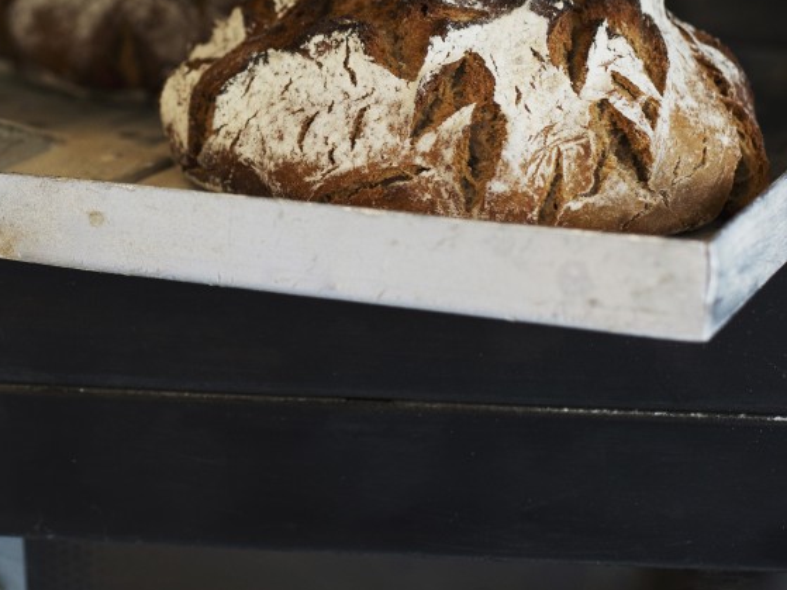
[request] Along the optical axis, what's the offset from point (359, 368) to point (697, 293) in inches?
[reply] -7.5
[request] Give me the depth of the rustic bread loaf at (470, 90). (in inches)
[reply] 37.4
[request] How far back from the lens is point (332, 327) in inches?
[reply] 39.3
